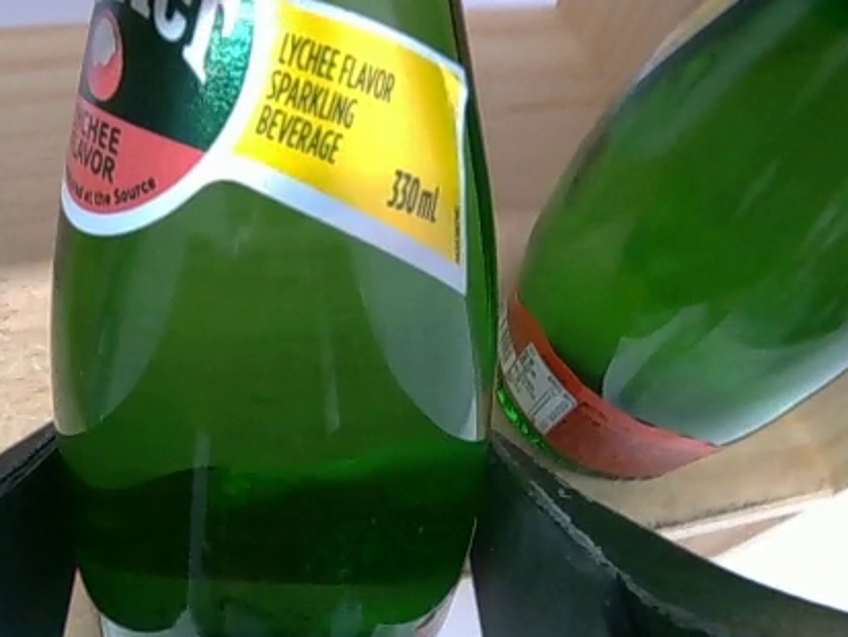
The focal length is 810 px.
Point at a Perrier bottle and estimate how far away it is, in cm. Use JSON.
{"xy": [278, 364], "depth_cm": 9.6}
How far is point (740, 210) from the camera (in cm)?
12.8
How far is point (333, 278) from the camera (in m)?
0.093
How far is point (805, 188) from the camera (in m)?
0.121
